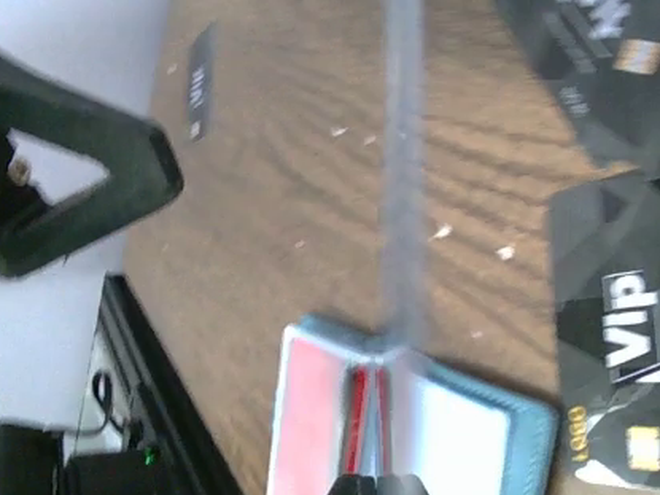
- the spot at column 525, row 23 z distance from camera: 20.8 centimeters.
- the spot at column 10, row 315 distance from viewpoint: 68.6 centimeters.
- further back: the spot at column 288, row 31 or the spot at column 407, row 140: The spot at column 288, row 31.
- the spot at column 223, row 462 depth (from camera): 39.2 centimeters.
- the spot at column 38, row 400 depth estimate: 73.2 centimeters.
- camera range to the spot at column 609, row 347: 16.8 centimeters.
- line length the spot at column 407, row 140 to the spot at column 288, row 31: 14.4 centimeters.
